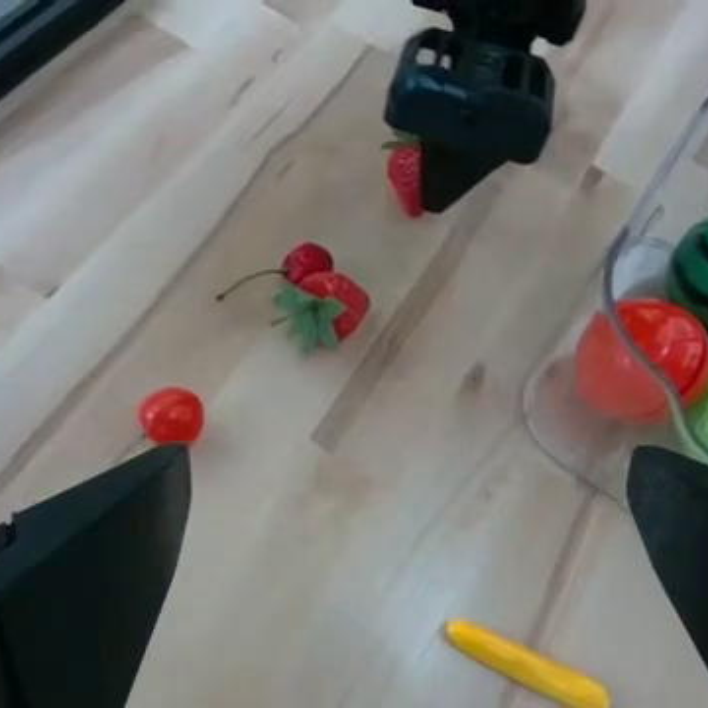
Input: Along the approach vector, what's the offset from the TCP to the small strawberry at pixel x=325, y=305 in mm?
Output: ~163 millimeters
Input: How far apart sideways are the gripper tips and the small strawberry at pixel x=325, y=305, and in what direction in mm?
Output: left: 23 millimeters
Input: Tell me the sideways distance I'd have to cover to line up with the yellow stick. Report lengths in mm.
Output: right: 49 millimeters
